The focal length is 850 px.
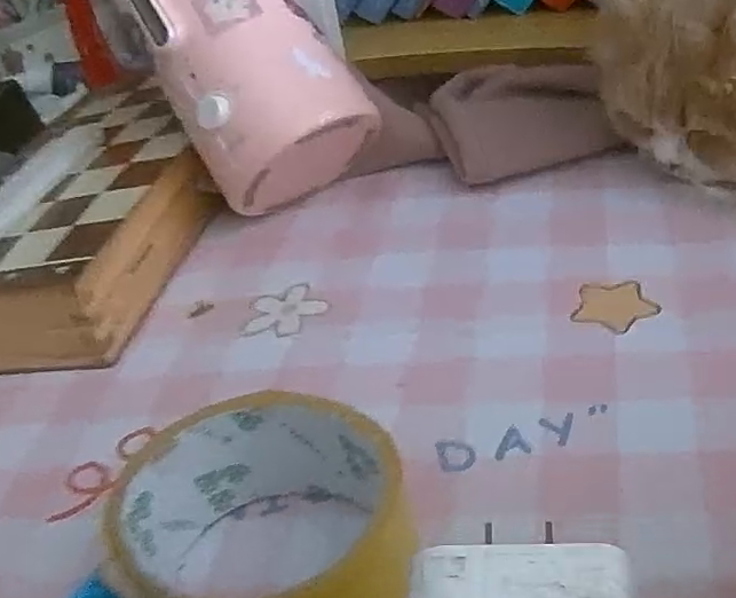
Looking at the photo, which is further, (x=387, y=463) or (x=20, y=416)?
(x=20, y=416)

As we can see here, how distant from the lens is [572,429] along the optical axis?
279mm

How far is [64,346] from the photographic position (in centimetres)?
36.5

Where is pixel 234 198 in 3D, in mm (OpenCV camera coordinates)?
(-66, -50, 414)

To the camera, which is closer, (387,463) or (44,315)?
(387,463)

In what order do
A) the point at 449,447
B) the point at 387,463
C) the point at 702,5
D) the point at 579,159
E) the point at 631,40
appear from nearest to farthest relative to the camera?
the point at 387,463 < the point at 449,447 < the point at 702,5 < the point at 631,40 < the point at 579,159

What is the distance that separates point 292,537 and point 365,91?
0.26 metres

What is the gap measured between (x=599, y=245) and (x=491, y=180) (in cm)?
7.8

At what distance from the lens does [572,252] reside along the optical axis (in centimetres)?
36.5

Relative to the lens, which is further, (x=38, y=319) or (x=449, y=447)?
(x=38, y=319)

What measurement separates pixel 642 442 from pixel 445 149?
0.22 metres

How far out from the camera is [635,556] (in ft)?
0.76

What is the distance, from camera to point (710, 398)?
0.28 m

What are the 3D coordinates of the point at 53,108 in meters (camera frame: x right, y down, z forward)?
(-0.250, -0.156, 0.638)

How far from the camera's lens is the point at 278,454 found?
0.885 ft

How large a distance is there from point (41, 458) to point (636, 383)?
23.4cm

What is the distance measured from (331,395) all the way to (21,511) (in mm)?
130

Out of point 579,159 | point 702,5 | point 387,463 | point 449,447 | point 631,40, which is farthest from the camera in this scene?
point 579,159

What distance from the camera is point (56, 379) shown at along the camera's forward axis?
37.1 centimetres

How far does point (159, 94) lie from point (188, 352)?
22.6 centimetres

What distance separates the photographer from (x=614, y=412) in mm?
281

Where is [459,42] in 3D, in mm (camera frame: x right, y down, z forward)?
(51, -158, 510)

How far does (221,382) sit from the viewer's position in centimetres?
34.1
